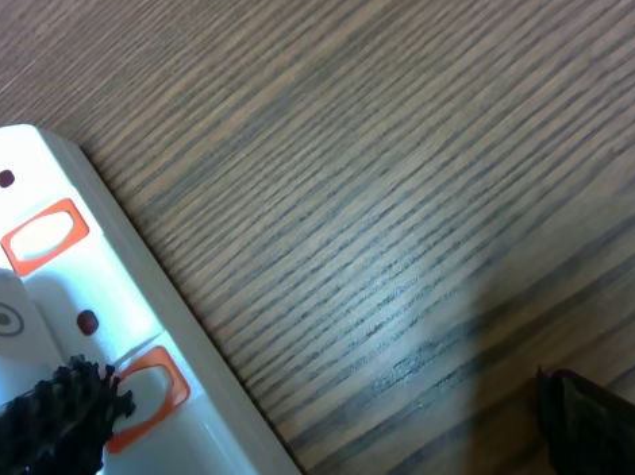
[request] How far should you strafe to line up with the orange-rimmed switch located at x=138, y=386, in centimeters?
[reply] left: 4.8 cm
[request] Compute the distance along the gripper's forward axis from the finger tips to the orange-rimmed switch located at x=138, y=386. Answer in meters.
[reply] 0.009 m
